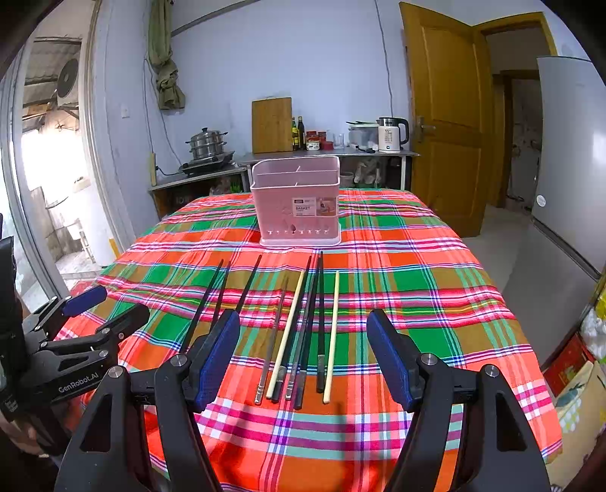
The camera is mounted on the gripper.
How much distance separates the camera from pixel (275, 431)? Reply in plain English.
Roughly 0.15 m.

How much distance separates the camera from the kettle at (390, 134)? Reply in plain English.
Roughly 1.24 m.

How much distance separates the camera from the yellow door at (443, 113)? Reply in plain English.
Roughly 1.21 m.

How much distance separates the camera from the pink utensil basket at (297, 200)? Reply in plain English.
Roughly 0.37 m.

How much distance separates the camera from pixel (211, 440)? Reply in plain English.
Roughly 0.14 m.

How much distance separates the camera from pixel (182, 397)? Reply in plain English.
Roughly 0.06 m.

Between pixel (392, 99) and pixel (188, 160), what's closest to the camera? Reply in plain English.
Pretty sure it's pixel (392, 99).

Tell me how far into the scene pixel (196, 274) sits, measured from the camera. Reply in plain English.
It's roughly 0.36 m from the lens.

